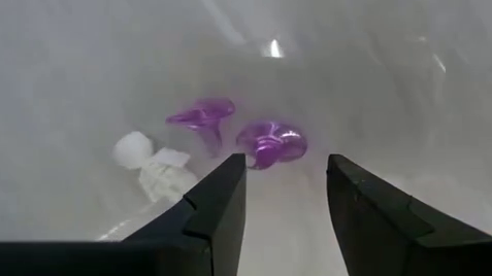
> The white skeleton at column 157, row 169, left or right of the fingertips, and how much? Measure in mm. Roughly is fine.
left: 49 mm
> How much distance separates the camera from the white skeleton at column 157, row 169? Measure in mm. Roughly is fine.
121 mm
